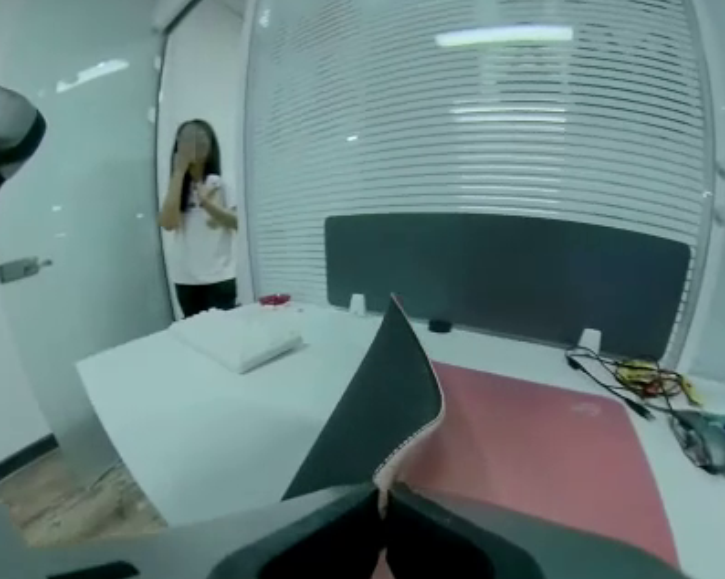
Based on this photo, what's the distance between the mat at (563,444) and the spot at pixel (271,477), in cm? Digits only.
29.3
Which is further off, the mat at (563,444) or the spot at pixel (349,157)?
spot at pixel (349,157)
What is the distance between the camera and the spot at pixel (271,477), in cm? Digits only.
19.9
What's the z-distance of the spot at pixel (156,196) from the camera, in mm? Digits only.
1361
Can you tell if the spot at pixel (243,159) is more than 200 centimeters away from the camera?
nope
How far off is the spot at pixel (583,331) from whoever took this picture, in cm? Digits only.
42.1
